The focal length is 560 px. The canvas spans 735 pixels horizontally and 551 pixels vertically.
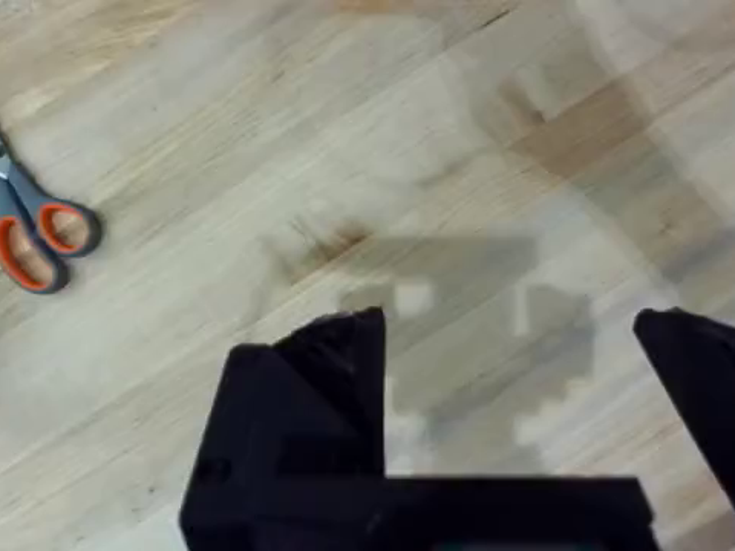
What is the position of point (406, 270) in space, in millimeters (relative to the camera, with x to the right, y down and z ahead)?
(31, -4, 435)

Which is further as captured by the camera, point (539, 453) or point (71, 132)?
point (71, 132)

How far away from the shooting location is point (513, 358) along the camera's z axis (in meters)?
0.428

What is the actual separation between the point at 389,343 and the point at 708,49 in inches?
13.30

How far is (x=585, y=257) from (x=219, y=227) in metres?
0.287

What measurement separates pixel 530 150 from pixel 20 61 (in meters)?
0.413

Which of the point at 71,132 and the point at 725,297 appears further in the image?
the point at 71,132

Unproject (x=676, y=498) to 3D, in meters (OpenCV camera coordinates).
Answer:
(0.236, 0.170, 0.417)

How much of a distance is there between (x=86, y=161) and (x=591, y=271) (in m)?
0.408

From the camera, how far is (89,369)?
446 millimetres

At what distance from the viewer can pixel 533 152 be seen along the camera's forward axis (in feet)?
1.420

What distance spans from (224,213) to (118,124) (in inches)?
4.38

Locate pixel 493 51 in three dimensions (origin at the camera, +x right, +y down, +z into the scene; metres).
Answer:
(0.100, -0.176, 0.437)

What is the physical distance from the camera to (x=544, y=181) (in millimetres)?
432

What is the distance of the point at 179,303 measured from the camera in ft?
1.457

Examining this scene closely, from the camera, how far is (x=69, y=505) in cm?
44.3

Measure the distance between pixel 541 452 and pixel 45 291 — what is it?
403mm

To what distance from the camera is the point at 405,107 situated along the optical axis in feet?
1.442

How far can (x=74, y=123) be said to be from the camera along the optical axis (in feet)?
1.489

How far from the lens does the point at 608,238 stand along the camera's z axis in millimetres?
427
